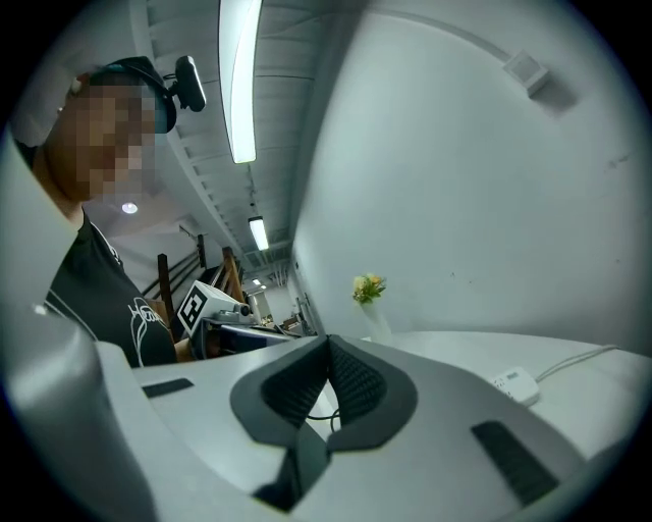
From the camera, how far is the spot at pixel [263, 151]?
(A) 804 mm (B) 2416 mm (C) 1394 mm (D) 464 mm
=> C
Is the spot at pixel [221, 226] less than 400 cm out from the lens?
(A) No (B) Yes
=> B
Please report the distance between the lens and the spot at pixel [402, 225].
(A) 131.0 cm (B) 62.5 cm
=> B
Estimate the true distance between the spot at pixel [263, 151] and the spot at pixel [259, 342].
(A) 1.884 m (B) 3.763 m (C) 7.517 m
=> A
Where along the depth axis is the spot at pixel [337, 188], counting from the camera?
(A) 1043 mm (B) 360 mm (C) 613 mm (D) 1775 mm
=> A
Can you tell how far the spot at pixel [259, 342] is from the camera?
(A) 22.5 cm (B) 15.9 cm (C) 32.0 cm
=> B
